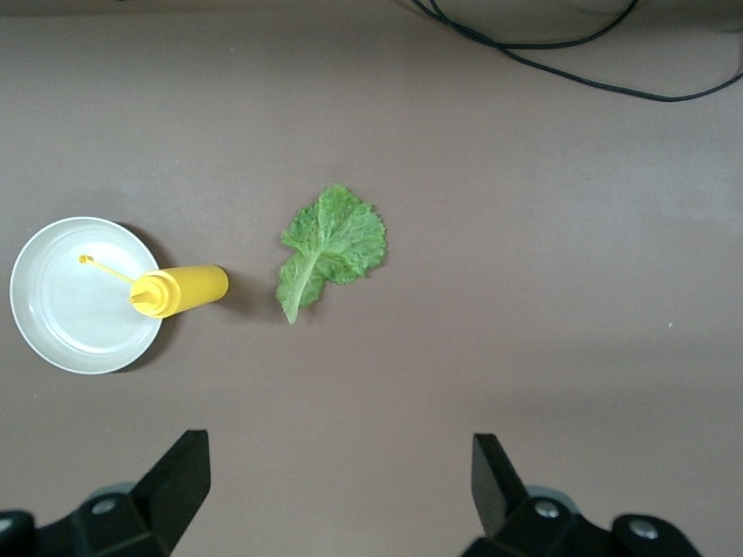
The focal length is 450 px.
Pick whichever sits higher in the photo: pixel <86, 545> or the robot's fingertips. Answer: In the photo, the robot's fingertips appear higher than pixel <86, 545>.
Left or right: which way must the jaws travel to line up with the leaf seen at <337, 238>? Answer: My answer: left.
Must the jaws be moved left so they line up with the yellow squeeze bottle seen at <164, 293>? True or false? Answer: true
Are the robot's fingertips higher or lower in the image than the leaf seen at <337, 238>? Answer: The robot's fingertips are lower in the image.
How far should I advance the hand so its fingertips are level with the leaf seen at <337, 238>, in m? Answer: 0.395 m.
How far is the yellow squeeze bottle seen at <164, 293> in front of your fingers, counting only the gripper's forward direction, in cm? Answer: I'd say 26.8 cm.
